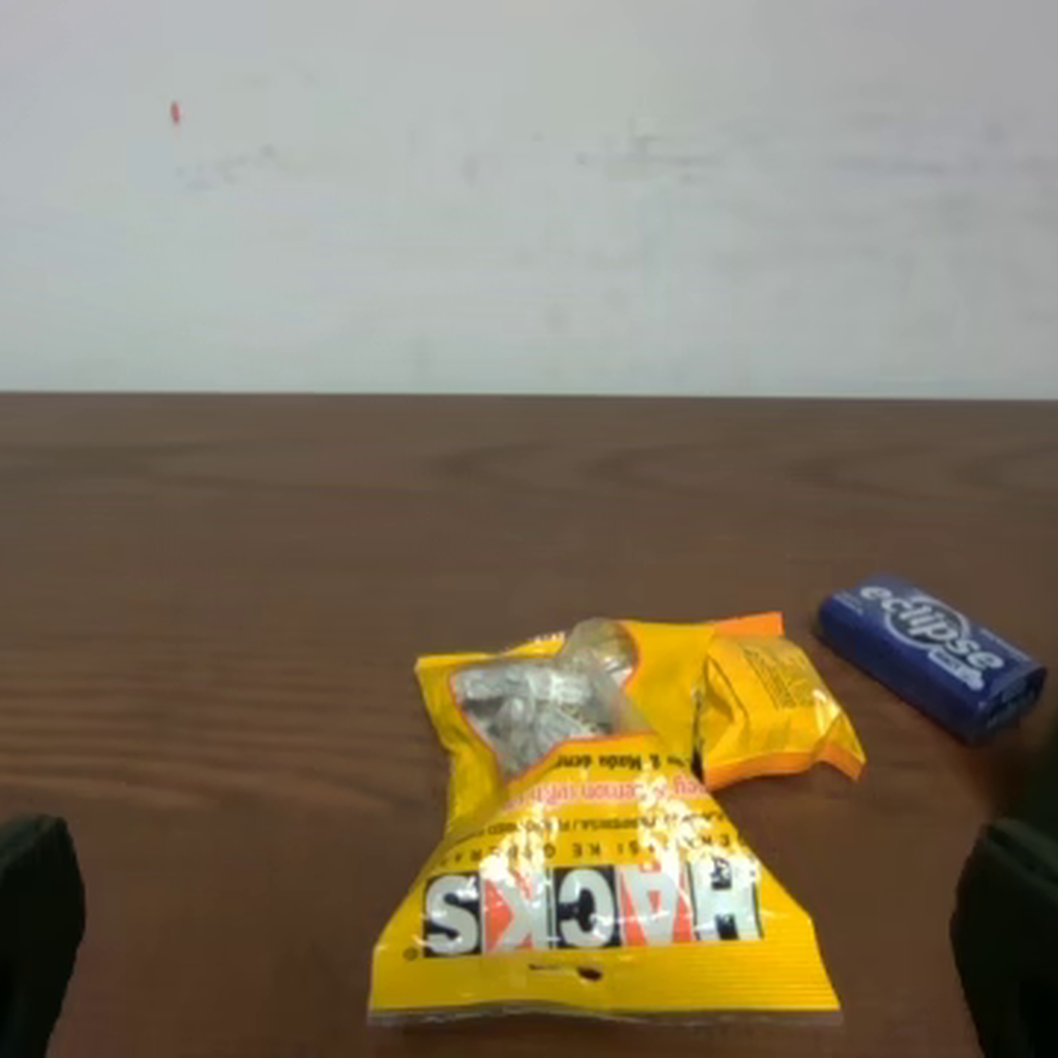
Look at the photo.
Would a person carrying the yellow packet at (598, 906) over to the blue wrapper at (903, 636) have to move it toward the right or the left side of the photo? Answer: right
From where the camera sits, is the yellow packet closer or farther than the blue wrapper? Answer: closer
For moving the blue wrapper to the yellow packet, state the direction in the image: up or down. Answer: down
